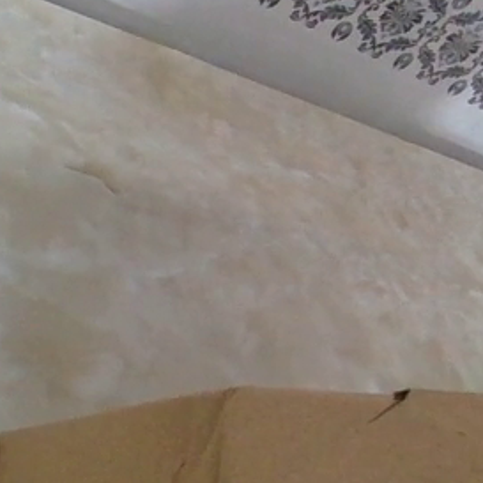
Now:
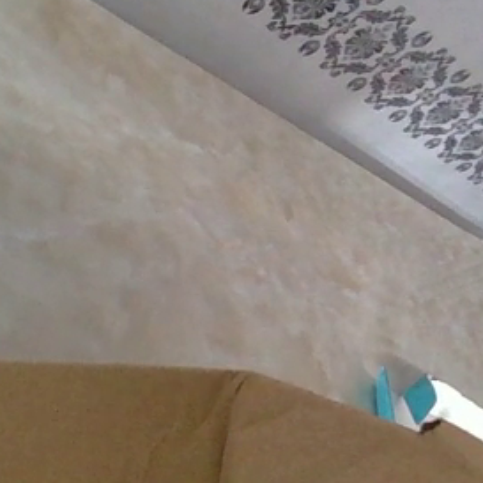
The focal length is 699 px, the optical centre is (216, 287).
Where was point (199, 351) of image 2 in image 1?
[327, 363]
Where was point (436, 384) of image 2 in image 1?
out of view
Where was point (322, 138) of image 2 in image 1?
[431, 146]
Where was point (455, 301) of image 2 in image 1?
out of view
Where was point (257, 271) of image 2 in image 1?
[377, 283]
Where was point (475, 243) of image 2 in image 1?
out of view
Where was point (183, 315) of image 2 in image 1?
[308, 332]
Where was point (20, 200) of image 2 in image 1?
[147, 244]
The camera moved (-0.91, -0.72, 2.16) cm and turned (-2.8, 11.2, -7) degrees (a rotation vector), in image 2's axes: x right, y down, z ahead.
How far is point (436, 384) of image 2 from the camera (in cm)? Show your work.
Same point in image 1: out of view, so can't triangulate
Depth by eye ≈ 47.3 cm
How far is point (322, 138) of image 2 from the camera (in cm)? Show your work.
Same point in image 1: (431, 146)
Lens distortion: small
Without the rotation = (431, 146) rotated by (2.8, -11.2, 7) degrees = (307, 135)
Shift in x = 307 − 322 = -15 px
Pixels from centre = 307 − 216 = 91 px
Depth = (focal length × move right − pixels from centre × move ahead) ÷ shift = (699 × (-0.91) − 91 × 2.16) ÷ (-15) = (-636.09 − 196.56) ÷ (-15) = -832.65 ÷ (-15) = 55.5 cm
